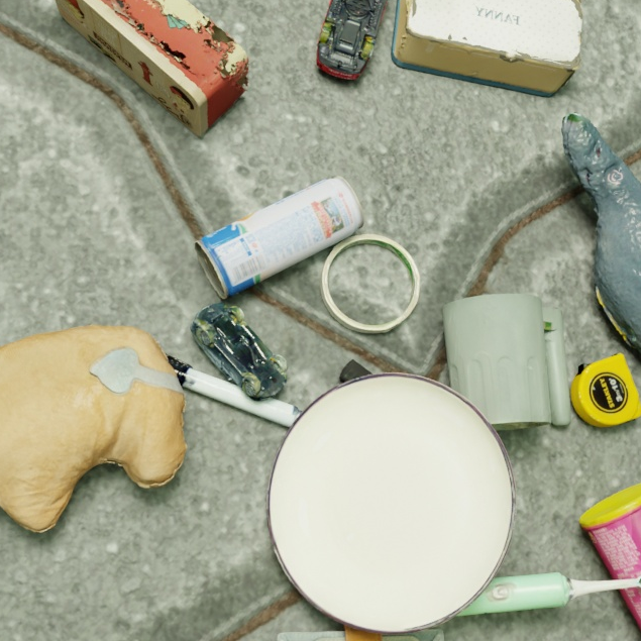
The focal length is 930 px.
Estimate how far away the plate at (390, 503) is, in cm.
71.2
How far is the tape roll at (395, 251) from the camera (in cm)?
79.3
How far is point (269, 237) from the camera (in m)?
0.742
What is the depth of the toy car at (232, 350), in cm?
74.0
